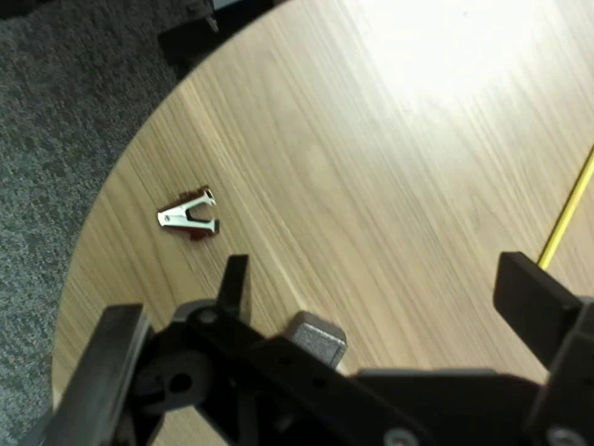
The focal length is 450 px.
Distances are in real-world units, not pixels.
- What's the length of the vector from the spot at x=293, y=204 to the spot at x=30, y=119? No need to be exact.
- approximately 40 inches
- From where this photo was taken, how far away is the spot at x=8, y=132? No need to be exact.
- approximately 45 inches
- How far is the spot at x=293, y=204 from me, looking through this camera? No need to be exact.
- approximately 17 inches
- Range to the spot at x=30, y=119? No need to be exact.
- approximately 45 inches
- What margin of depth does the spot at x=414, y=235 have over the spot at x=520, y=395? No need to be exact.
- approximately 13 inches
